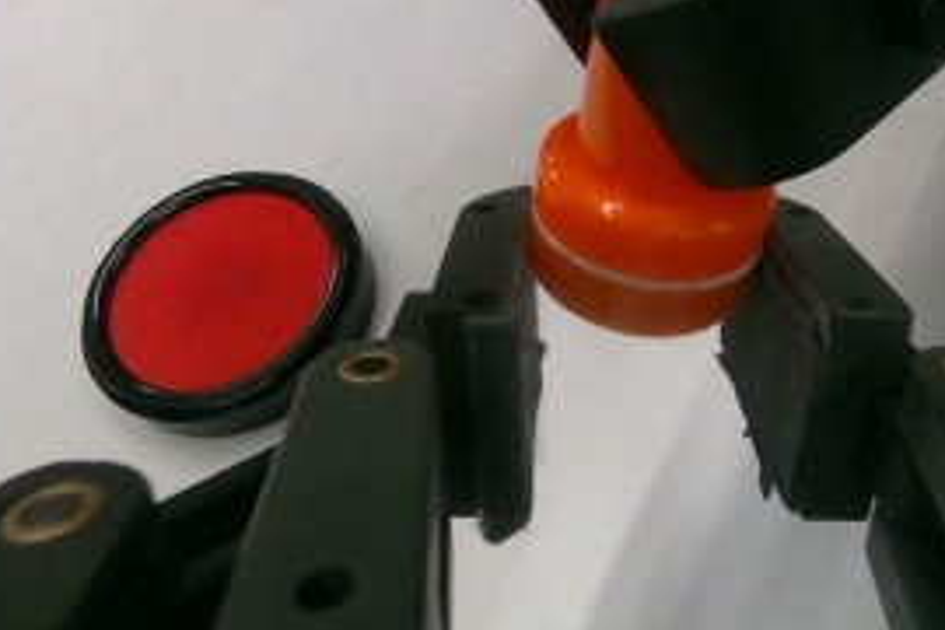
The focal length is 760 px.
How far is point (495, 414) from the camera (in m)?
0.075
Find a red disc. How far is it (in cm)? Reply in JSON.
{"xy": [229, 274], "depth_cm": 18.3}
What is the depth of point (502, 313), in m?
0.073
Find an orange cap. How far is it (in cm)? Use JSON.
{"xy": [645, 243], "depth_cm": 7.5}
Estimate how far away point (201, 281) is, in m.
0.183
